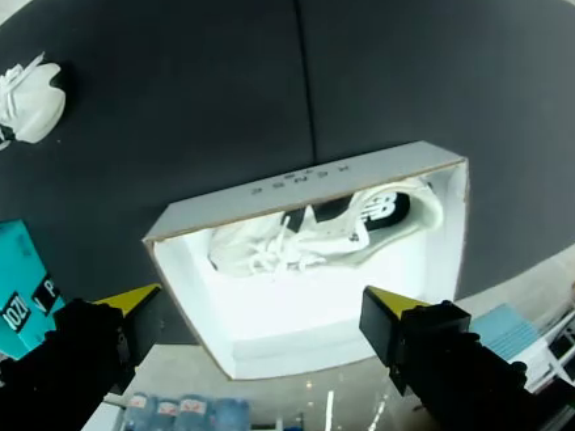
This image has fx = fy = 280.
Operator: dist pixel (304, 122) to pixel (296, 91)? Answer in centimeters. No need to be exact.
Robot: About 4 cm.
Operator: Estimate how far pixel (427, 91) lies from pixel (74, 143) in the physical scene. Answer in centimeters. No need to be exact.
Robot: About 52 cm.
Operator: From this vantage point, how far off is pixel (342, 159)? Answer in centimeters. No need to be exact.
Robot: About 36 cm.
